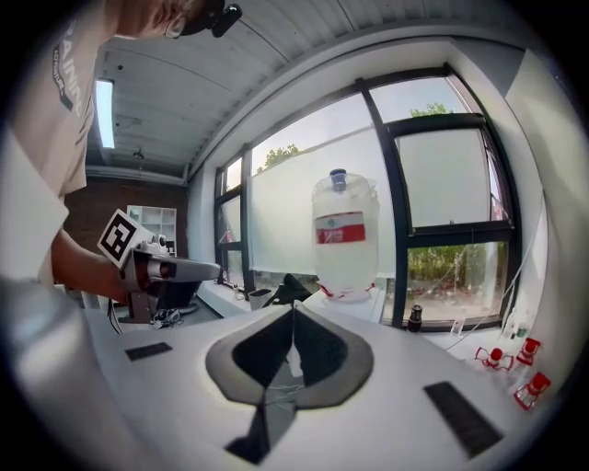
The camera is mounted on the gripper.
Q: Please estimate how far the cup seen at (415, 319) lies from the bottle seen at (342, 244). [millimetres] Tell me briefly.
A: Around 824 mm, point to point.
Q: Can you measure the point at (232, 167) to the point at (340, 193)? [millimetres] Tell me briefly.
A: Roughly 2516 mm in a straight line.
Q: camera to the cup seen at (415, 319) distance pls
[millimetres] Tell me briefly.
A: I'd say 647 mm.
